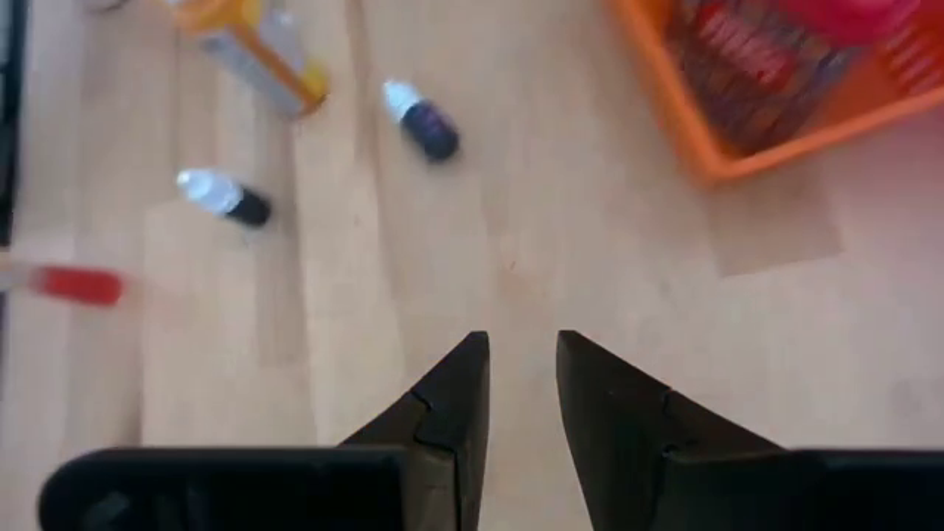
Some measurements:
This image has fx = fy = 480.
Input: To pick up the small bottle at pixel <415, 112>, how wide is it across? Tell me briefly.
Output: I'd put it at 0.7in.
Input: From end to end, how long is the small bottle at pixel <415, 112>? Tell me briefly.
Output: Around 1.9in long.
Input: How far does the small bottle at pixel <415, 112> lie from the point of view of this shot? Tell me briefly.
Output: Depth: 8.7in.
